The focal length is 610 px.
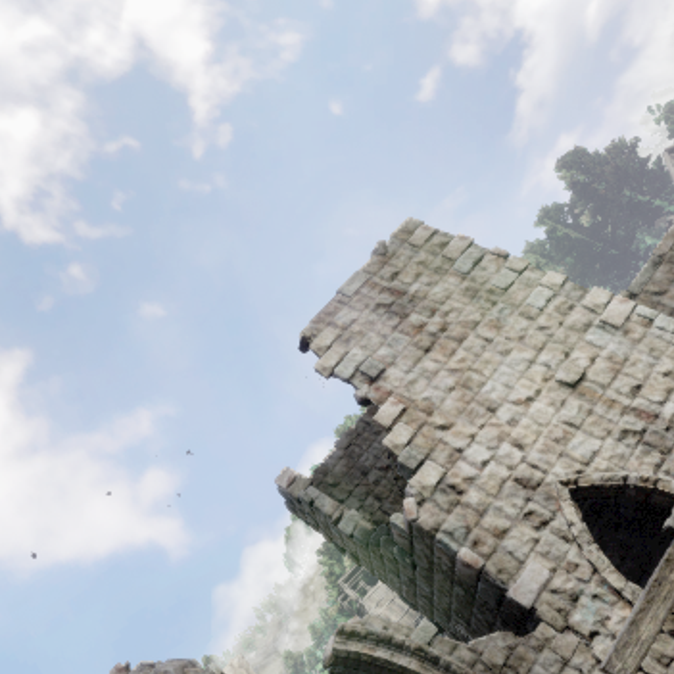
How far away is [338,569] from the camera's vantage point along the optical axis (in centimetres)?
6227

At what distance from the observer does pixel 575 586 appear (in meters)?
9.79

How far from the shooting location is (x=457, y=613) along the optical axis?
1286 cm

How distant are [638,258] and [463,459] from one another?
199 ft

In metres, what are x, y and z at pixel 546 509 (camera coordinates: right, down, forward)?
(3.23, 2.73, 10.49)

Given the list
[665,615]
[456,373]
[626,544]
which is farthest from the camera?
[626,544]

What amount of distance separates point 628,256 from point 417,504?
65.3 m

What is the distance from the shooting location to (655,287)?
1422 centimetres

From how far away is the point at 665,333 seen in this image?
1220 centimetres

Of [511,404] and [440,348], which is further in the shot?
[440,348]

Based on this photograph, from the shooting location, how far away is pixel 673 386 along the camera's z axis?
37.9ft

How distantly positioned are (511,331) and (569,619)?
5168 millimetres

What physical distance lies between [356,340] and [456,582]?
4811 millimetres

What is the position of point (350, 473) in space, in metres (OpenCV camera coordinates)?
(0.25, 3.70, 17.15)

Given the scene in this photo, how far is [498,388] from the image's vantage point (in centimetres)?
1187

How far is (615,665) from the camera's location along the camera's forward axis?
5.04m

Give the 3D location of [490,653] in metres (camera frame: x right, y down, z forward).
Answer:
(2.11, 4.52, 9.35)

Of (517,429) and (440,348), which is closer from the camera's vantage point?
(517,429)

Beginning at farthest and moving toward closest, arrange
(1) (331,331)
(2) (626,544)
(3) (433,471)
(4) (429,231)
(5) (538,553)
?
(2) (626,544), (4) (429,231), (1) (331,331), (3) (433,471), (5) (538,553)

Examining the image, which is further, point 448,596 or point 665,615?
point 448,596

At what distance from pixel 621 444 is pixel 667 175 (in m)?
61.7

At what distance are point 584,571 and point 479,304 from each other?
208 inches

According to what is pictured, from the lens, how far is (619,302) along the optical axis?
12.6m
